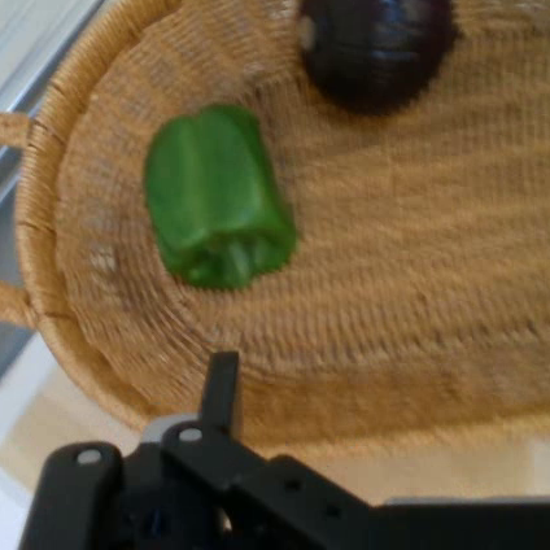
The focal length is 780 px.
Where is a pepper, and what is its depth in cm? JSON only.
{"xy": [219, 199], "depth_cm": 35.4}
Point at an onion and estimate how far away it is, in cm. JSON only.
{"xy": [375, 21], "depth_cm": 35.0}
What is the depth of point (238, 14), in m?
0.419
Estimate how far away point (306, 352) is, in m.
0.390
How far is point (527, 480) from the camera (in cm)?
35.9
